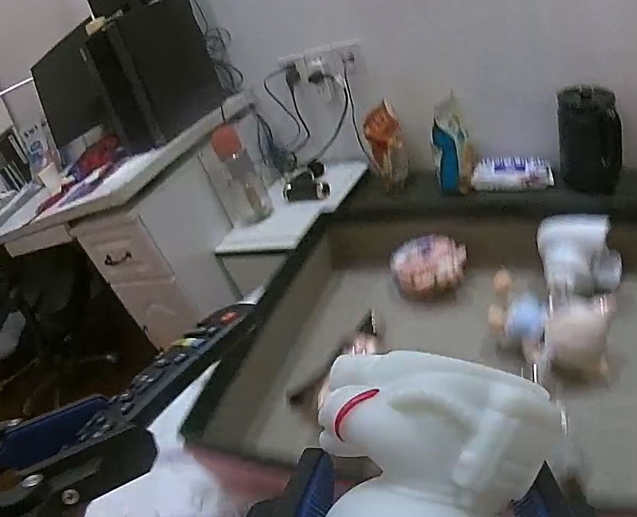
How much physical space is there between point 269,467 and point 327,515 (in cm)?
14.8

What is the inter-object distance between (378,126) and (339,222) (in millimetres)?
779

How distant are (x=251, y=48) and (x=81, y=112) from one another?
673mm

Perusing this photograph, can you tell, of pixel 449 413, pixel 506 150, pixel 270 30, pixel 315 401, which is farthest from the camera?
pixel 270 30

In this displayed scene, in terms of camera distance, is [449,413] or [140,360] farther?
[140,360]

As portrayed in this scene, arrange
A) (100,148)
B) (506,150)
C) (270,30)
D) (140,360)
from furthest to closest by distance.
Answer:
(140,360) → (100,148) → (270,30) → (506,150)

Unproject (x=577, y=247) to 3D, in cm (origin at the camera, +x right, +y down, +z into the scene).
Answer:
(17.2, -1.3, 28.3)

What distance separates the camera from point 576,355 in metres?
0.237

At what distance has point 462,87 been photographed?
106.5 centimetres

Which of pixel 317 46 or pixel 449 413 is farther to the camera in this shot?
pixel 317 46

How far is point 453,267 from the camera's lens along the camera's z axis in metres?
0.339

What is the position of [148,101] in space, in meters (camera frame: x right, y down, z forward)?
(-0.431, -0.397, 1.075)

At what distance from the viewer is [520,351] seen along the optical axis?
28.2cm

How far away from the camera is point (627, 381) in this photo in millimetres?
231

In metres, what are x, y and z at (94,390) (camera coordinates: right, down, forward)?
(-0.929, 0.480, 1.702)

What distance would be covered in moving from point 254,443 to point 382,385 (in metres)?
0.233

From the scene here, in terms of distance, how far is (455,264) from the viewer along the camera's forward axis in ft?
1.121

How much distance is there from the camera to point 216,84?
1257mm

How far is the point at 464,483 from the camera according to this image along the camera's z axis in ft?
0.270

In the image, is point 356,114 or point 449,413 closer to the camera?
point 449,413

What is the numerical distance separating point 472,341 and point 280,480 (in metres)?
0.159

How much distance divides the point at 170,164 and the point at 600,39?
3.408ft

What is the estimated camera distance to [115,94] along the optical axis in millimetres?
1086
